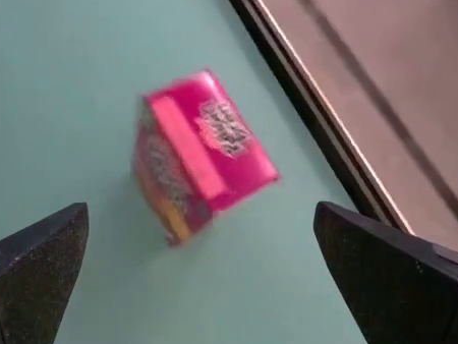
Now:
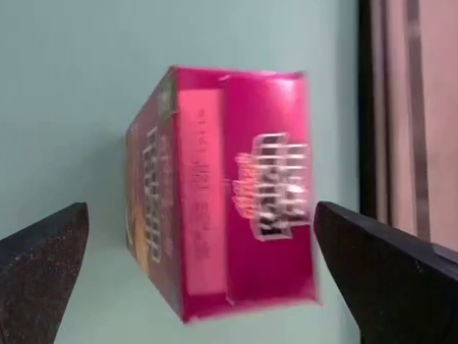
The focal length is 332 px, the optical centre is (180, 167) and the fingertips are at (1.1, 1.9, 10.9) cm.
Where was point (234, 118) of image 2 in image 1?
[185, 104]
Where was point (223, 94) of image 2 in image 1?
[174, 98]
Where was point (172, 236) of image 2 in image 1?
[185, 181]
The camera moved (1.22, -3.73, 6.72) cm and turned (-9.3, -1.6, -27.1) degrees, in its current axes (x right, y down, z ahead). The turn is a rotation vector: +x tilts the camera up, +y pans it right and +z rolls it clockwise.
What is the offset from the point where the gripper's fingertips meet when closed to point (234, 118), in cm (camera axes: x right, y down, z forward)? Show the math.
In image 1: (185, 104)
Lens distortion: small
With the camera's turn undone = (185, 104) rotated by (9.3, 1.6, 27.1) degrees = (237, 60)
Shift in y = 60 - 118 = -58 px
Pixels from centre = 60 - 167 = -107 px
Depth = (focal length · move down - pixels from centre · move ahead) / shift = (332 · (-3.73) - (-107) · 6.72) / (-58) = (-1238.36 - (-719.04)) / (-58) = -519.32 / (-58) = 9.0 cm
Right of the camera = (x - centre x) · depth / focal length = (234 - 180) · 9.0 / 332 = 1.5 cm
Down from the camera = (y - centre y) · depth / focal length = (118 - 167) · 9.0 / 332 = -1.3 cm
From the fingertips = (right, down, depth) - fingertips = (1.5, -1.3, 9.0) - (1.1, 1.9, 10.9) = (0.4, -3.2, -1.9) cm
Between the fingers? no
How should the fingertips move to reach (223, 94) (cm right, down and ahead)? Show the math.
In image 1: (174, 98)
Lens distortion: small
With the camera's turn undone = (174, 98) rotated by (9.3, 1.6, 27.1) degrees = (229, 49)
Shift in y = 49 - 94 = -45 px
Pixels from centre = 49 - 167 = -118 px
Depth = (focal length · move down - pixels from centre · move ahead) / shift = (332 · (-3.73) - (-118) · 6.72) / (-45) = (-1238.36 - (-792.96)) / (-45) = -445.4 / (-45) = 9.9 cm
Right of the camera = (x - centre x) · depth / focal length = (223 - 180) · 9.9 / 332 = 1.3 cm
Down from the camera = (y - centre y) · depth / focal length = (94 - 167) · 9.9 / 332 = -2.2 cm
From the fingertips = (right, down, depth) - fingertips = (1.3, -2.2, 9.9) - (1.1, 1.9, 10.9) = (0.2, -4.1, -1.0) cm
Between the fingers? no
